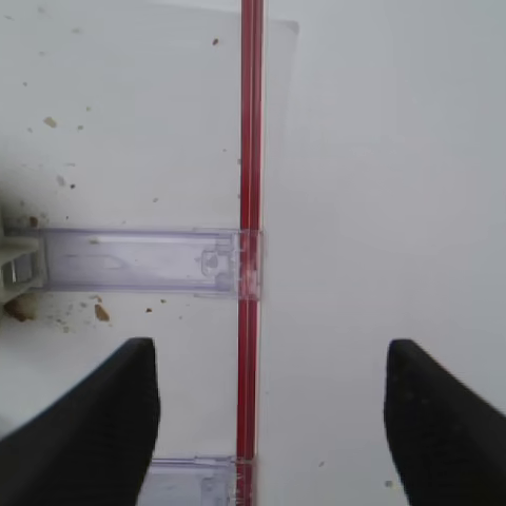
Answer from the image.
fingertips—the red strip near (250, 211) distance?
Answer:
6.3 inches.
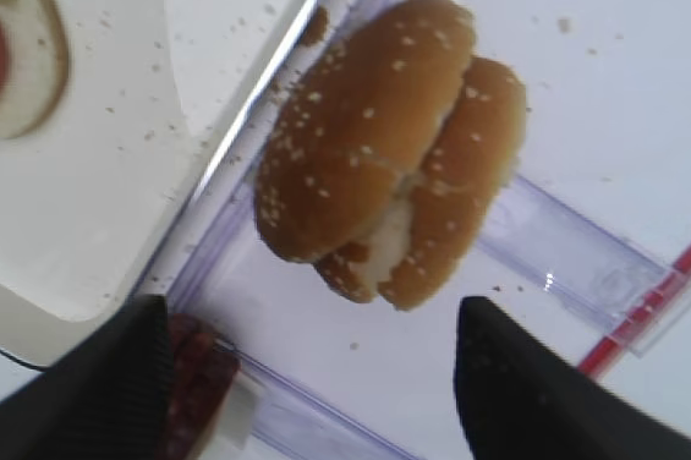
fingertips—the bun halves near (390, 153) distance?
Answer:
2.0 inches.
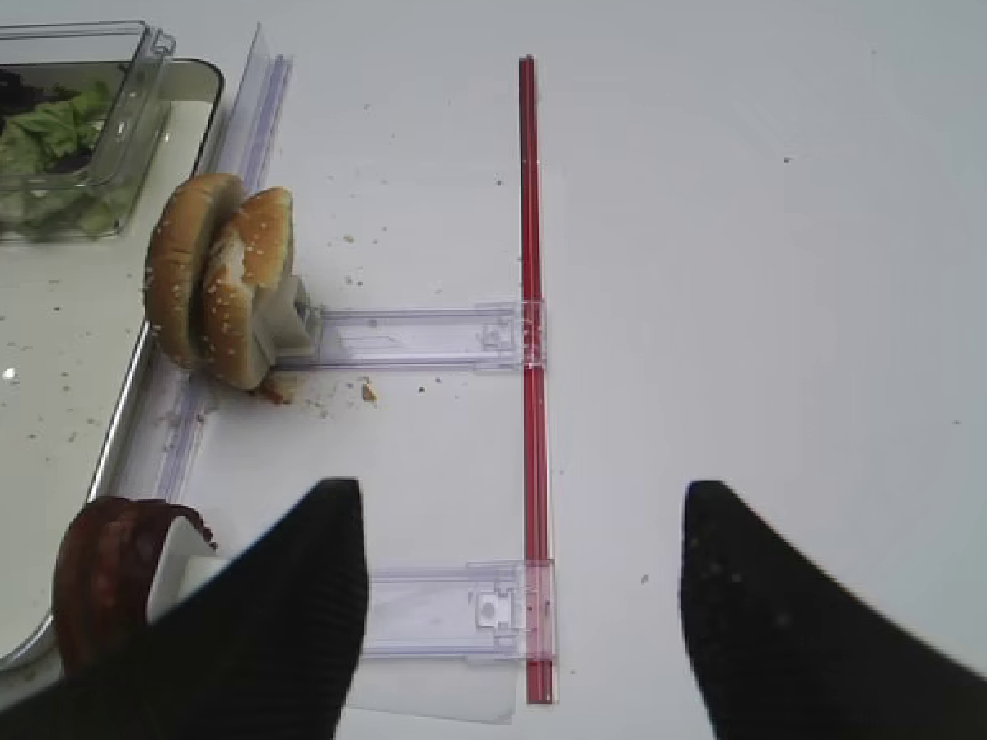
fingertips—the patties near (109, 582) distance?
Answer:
8.5 inches.
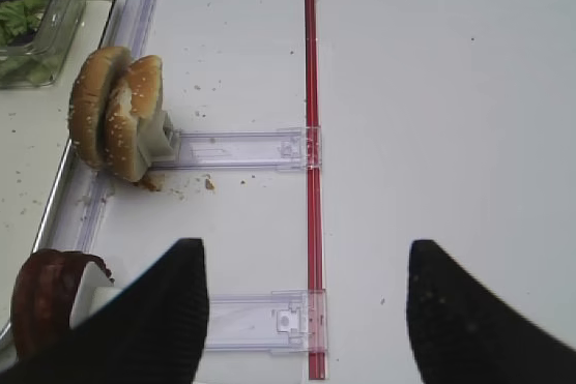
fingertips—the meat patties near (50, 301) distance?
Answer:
8.5 inches.
